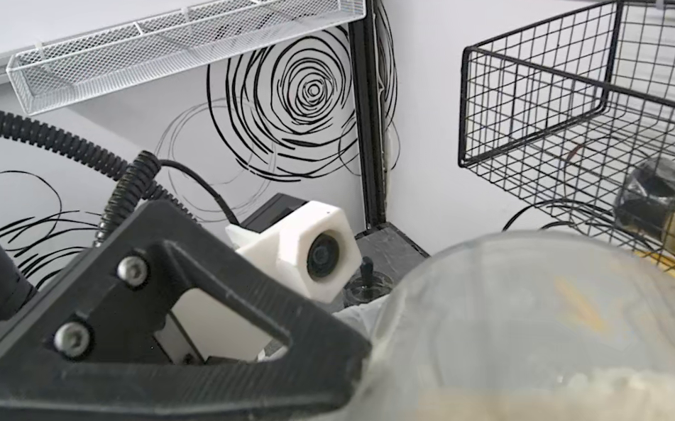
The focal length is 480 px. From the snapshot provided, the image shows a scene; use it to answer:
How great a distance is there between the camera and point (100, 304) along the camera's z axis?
10.6cm

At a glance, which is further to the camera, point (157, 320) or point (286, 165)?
point (286, 165)

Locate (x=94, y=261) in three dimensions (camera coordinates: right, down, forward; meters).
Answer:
(-0.062, 0.012, 0.114)

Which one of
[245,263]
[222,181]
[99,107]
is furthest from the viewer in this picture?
[222,181]

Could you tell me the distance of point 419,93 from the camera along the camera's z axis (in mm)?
731

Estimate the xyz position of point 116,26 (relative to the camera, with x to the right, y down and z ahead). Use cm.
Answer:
(-28.2, -21.7, 58.2)

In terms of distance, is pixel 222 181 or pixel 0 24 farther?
pixel 222 181

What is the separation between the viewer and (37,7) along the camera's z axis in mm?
554

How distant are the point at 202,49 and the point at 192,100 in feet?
0.32

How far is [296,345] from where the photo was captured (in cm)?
9.6

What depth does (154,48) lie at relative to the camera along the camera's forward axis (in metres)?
0.59

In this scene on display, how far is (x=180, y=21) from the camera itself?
611 mm

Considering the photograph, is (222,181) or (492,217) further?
(222,181)

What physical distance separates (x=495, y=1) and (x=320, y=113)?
1.078 ft

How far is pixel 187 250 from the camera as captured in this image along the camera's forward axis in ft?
0.39

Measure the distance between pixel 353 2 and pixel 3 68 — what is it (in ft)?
1.47

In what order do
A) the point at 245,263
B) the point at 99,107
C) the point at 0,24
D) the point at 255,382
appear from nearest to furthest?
the point at 255,382 < the point at 245,263 < the point at 0,24 < the point at 99,107

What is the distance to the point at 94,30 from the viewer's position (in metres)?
0.59

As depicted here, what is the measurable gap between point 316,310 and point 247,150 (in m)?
0.69

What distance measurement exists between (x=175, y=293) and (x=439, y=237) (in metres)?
0.70

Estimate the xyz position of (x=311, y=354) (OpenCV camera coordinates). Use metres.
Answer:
(-0.006, 0.027, 0.094)

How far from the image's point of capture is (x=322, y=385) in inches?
3.49

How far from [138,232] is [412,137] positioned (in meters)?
0.69
